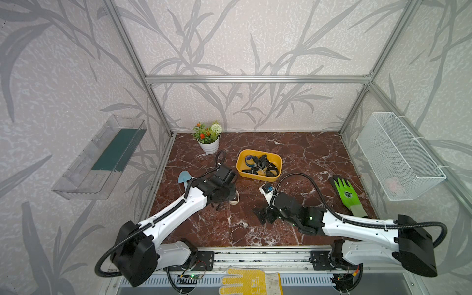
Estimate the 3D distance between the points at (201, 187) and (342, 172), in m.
0.83
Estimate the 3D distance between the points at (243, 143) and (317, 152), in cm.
46.6
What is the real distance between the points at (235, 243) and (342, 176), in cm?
67.8
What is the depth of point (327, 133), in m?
1.23
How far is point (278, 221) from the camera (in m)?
0.86
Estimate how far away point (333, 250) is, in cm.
67.2
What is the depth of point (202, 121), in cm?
120.6
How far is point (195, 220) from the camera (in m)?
0.86
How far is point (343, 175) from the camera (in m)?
1.02
